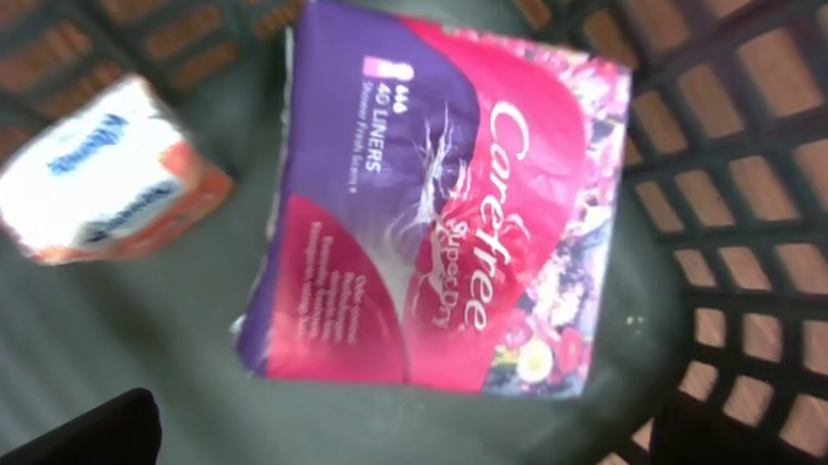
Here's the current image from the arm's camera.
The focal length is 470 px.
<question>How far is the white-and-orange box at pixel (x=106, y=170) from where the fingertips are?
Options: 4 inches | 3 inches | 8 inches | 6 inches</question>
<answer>4 inches</answer>
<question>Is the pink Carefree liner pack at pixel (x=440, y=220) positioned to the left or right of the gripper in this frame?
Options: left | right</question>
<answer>right</answer>
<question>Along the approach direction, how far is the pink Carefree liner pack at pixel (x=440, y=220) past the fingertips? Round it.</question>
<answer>3 inches.</answer>
